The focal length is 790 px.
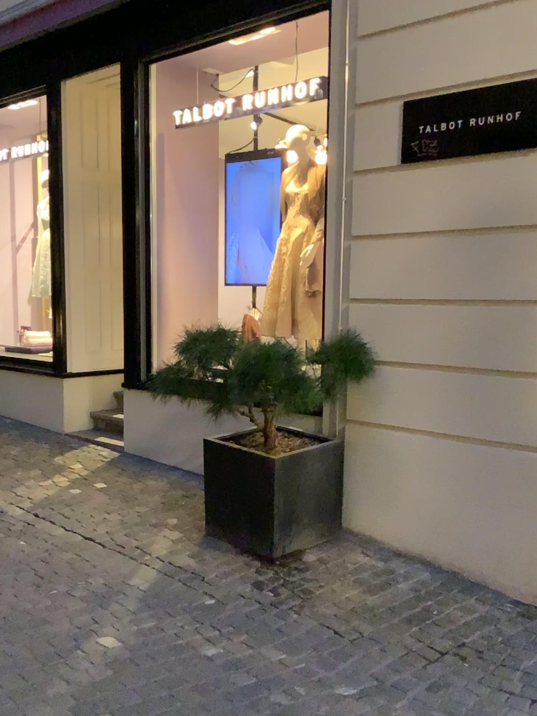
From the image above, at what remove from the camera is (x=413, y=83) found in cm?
442

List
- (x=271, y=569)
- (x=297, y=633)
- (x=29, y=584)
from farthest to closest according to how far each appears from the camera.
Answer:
(x=271, y=569) → (x=29, y=584) → (x=297, y=633)

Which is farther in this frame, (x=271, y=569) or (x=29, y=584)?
(x=271, y=569)

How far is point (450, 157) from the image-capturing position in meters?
4.30

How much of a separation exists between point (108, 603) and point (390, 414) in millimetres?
1940

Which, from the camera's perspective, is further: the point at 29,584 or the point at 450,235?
the point at 450,235

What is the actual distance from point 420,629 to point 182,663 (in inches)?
45.7

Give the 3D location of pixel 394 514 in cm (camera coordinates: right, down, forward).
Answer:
(74, 92, 464)

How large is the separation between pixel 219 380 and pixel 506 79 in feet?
7.00

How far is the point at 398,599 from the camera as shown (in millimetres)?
3921

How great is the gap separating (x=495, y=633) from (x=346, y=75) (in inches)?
126

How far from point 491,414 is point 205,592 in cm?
176

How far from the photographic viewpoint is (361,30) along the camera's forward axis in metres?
4.65

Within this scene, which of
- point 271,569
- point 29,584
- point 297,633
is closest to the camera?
point 297,633

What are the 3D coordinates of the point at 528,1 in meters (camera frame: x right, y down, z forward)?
(1.29, -1.76, 3.94)

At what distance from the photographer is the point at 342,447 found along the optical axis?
4.83 metres

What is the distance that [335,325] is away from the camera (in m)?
4.78

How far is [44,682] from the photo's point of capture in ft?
9.40

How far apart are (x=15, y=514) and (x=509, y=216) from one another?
11.1ft

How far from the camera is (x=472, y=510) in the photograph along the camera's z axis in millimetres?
4295

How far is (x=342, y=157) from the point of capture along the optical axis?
187 inches

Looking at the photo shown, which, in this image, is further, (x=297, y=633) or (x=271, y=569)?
(x=271, y=569)

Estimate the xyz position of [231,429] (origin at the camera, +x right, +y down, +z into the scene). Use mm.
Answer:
(-222, 420, 4647)
